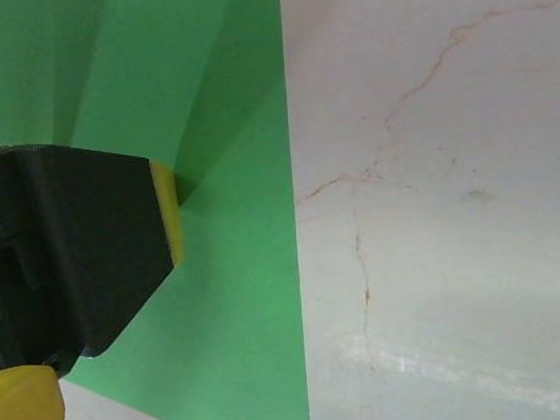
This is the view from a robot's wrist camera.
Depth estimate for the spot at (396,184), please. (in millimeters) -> 142 millimeters
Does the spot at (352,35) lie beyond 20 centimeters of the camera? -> no
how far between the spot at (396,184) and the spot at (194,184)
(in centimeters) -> 8.1 centimeters
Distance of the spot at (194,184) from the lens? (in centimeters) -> 19.3 centimeters
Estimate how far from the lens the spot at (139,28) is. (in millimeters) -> 198 millimeters
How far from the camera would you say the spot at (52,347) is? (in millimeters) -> 146 millimeters
